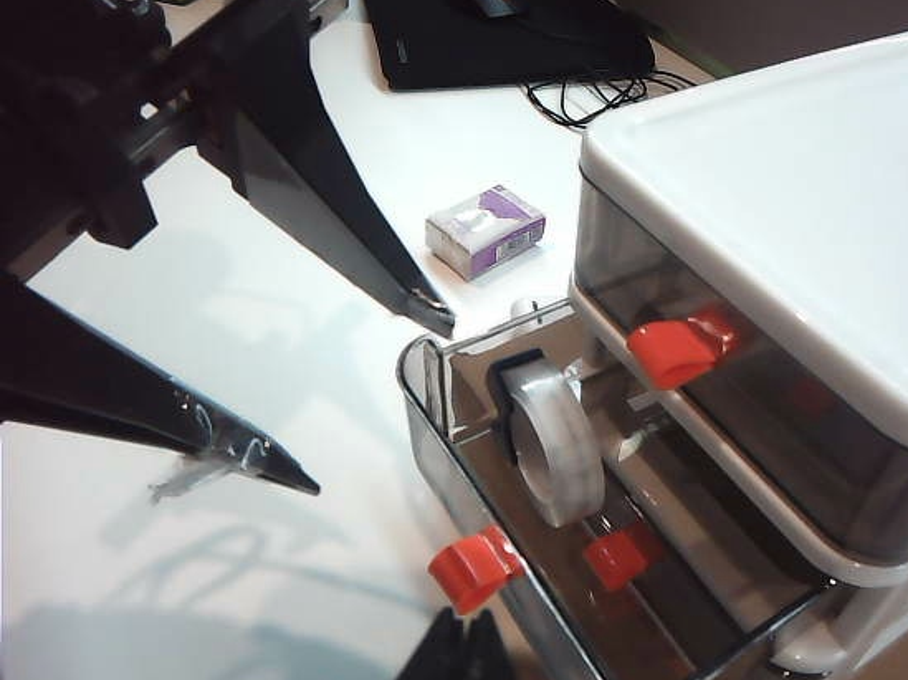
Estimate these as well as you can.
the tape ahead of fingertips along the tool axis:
10.5 cm.
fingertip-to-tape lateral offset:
Right by 1.2 cm.
